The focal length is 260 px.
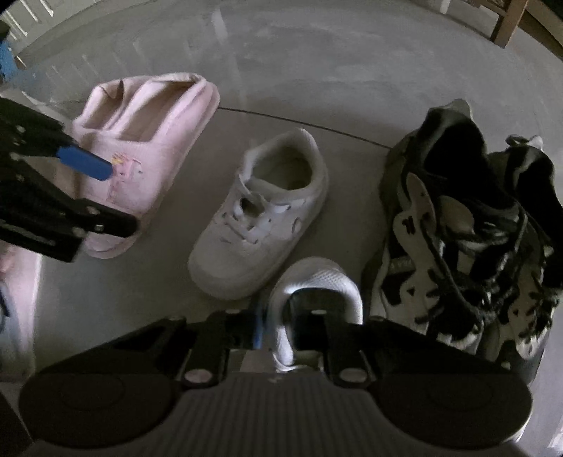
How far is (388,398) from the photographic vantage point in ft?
0.15

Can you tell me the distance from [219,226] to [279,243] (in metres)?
0.05

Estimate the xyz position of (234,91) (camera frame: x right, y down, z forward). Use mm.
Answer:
(-66, -206, 324)

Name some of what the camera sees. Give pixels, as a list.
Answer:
- wooden furniture leg (507, 25)

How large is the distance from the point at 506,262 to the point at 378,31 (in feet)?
1.45

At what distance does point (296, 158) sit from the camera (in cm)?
22.5

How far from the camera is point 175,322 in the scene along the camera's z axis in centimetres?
8.4

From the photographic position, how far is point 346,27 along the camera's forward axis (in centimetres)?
35.4

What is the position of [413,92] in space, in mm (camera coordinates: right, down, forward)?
(186, -207, 299)

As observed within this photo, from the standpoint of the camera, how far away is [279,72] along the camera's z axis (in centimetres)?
32.7

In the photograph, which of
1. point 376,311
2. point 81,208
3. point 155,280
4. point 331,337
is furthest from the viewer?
point 155,280

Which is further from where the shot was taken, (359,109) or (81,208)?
(359,109)

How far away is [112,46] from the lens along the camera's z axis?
0.45 m

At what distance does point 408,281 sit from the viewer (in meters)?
0.19

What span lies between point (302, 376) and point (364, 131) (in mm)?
293

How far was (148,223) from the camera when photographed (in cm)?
26.9

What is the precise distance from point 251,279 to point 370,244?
119 millimetres

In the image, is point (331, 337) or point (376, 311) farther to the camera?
point (376, 311)
